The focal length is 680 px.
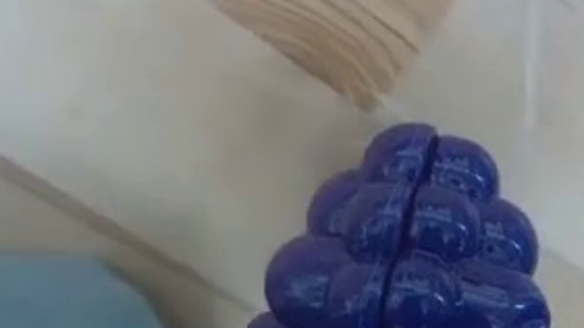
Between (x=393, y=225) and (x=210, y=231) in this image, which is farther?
(x=210, y=231)

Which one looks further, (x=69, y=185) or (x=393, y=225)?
(x=69, y=185)

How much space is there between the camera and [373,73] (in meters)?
0.12

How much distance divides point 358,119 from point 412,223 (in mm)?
38

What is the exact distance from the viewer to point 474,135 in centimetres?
12.3

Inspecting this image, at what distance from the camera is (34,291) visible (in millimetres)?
121

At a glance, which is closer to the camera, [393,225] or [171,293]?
[393,225]

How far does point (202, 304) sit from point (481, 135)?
62 millimetres

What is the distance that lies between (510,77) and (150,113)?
0.209ft

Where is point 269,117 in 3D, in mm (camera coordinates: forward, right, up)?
(122, -4, 8)

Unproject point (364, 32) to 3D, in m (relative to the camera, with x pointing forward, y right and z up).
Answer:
(0.117, 0.013, 0.022)

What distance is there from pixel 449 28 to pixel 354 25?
0.054 ft

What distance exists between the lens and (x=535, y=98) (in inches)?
4.75

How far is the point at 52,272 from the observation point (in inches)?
4.87

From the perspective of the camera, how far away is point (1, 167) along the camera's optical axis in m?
0.12

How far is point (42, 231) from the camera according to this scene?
12.8 centimetres

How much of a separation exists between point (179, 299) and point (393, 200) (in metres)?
0.06

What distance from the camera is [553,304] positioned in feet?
0.44

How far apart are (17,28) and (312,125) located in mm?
52

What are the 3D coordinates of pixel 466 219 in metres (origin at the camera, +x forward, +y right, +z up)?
(0.086, 0.023, -0.007)

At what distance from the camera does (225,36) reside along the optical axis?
11.8cm
